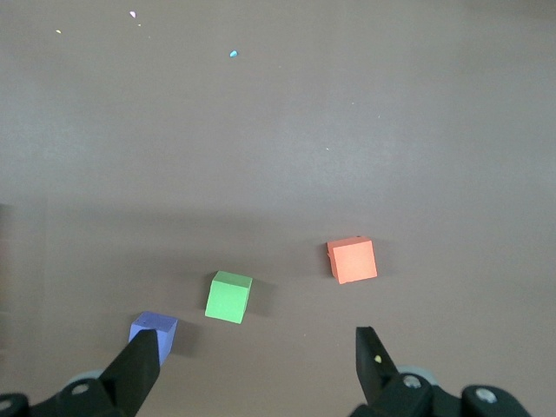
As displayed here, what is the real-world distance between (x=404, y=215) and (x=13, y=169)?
670 millimetres

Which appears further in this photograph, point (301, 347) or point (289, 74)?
point (301, 347)

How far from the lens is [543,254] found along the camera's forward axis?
0.584 metres

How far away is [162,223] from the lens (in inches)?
22.63

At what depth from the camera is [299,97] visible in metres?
0.558

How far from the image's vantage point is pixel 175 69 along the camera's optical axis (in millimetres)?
553

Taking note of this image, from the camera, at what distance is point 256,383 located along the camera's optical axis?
60.1cm

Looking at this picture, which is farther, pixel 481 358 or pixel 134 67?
pixel 481 358

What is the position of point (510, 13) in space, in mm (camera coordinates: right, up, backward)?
(379, 323, -549)

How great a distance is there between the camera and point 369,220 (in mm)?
577

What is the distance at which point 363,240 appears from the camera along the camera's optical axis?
0.534m

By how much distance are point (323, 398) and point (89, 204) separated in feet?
1.761

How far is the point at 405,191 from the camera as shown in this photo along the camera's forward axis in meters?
0.573

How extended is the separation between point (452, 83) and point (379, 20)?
161 millimetres

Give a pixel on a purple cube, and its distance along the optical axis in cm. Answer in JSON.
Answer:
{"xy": [165, 325], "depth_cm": 55.3}

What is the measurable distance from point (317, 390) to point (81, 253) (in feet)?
1.585

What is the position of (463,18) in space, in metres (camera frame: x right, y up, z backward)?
(0.303, 0.316, -0.549)
